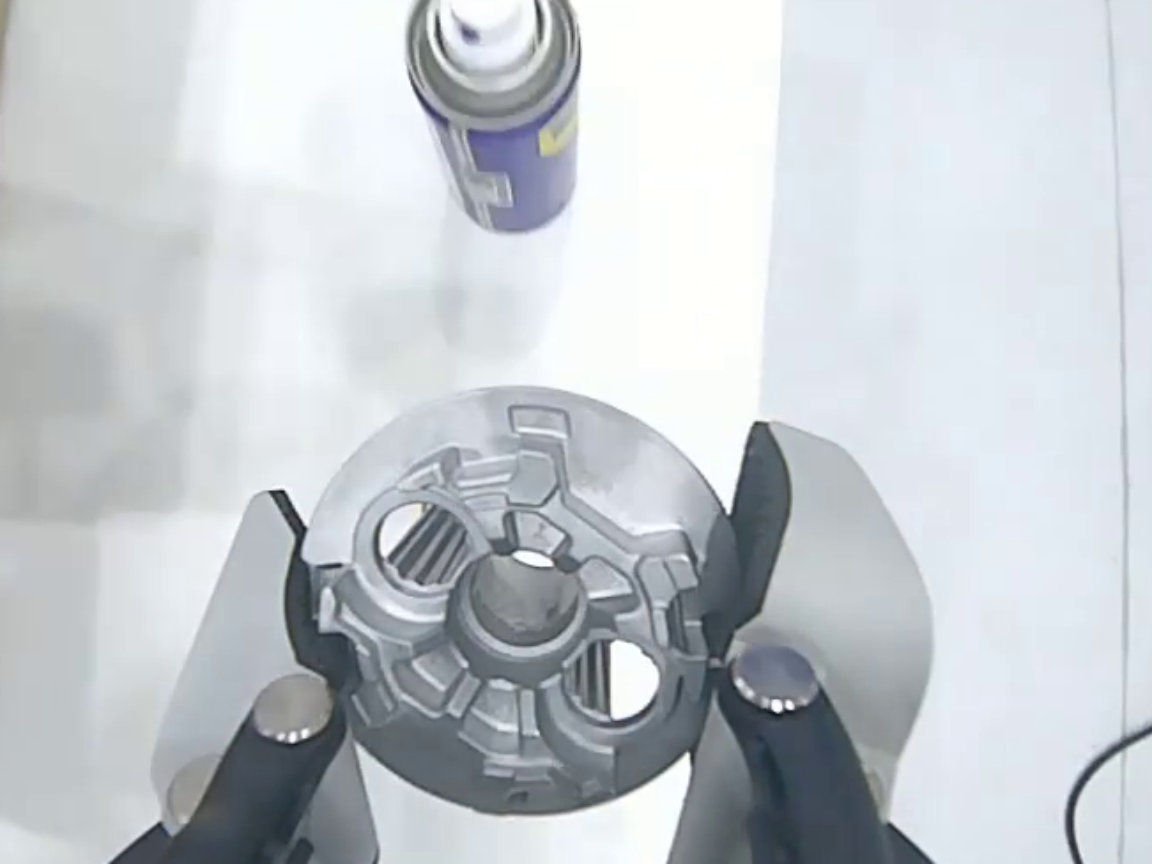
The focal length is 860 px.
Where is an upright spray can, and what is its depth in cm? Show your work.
Pixel: (498, 98)
Endpoints: (414, 91), (577, 91)
Size in pixels = 577 - 414 = 163 px
Real size ≈ 4.1 cm
Depth = focal length · real size / size in pixels = 860 · 4.1 / 163 = 21.6 cm
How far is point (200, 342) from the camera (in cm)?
31.1
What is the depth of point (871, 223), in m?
0.859
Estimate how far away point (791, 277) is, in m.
0.858
